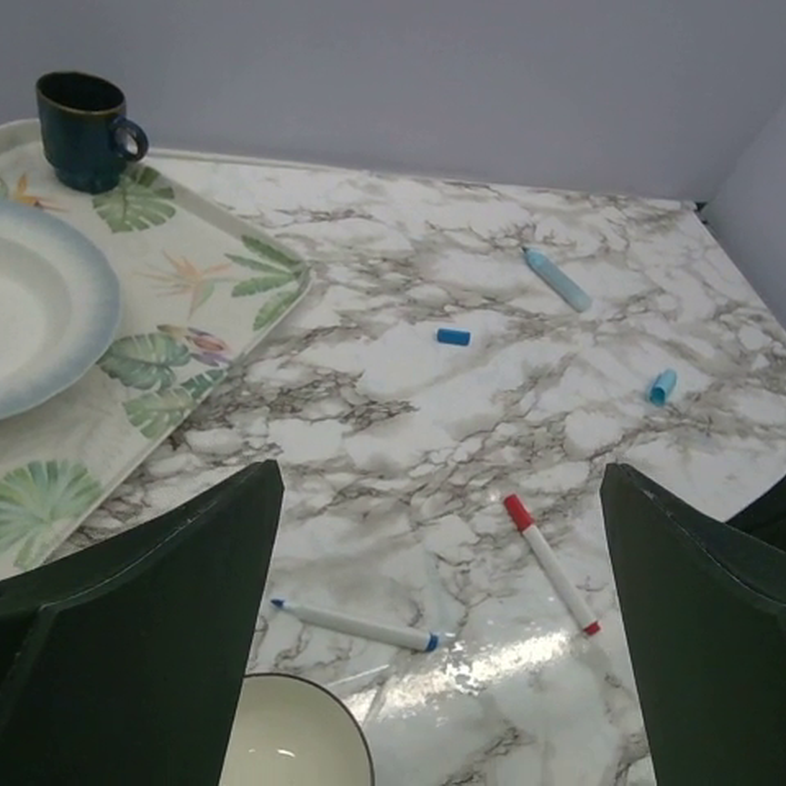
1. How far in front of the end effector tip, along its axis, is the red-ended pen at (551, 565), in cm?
Around 14.0 cm to go.
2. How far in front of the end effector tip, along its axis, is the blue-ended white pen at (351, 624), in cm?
Around 7.5 cm to go.
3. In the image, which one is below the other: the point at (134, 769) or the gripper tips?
In the image, the point at (134, 769) is below the gripper tips.
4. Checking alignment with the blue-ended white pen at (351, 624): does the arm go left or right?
Left, judging by the image.
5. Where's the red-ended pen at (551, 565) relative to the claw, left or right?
Right!
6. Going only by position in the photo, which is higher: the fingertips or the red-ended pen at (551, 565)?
In the photo, the fingertips appear higher than the red-ended pen at (551, 565).
